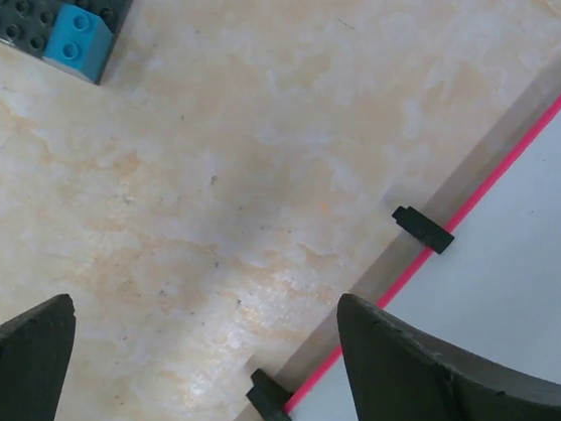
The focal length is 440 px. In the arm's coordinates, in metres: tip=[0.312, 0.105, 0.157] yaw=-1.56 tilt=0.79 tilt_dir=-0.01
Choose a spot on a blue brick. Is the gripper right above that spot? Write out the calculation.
Blue brick: pixel (80, 42)
Going straight down, the gripper lands at: (206, 258)
Gap right in the image ≈ -0.071 m
Gap up in the image ≈ 0.124 m
Image right, in the arm's axes = (cos(yaw), sin(yaw)) = (cos(-1.56), sin(-1.56)) = (0.011, -1.000)
Image up, in the arm's axes = (-sin(yaw), cos(yaw)) = (1.000, 0.011)
Move = gap right × image right + gap up × image up = -0.071 × (0.011, -1.000) + 0.124 × (1.000, 0.011) = (0.123, 0.072) m
Goal = tip + move = (0.312, 0.105) + (0.123, 0.072) = (0.435, 0.177) m
Length of the move = √(0.123² + 0.072²) = 0.143 m
Lined up (within 0.02 m)? 0.143 ≥ 0.02, so no
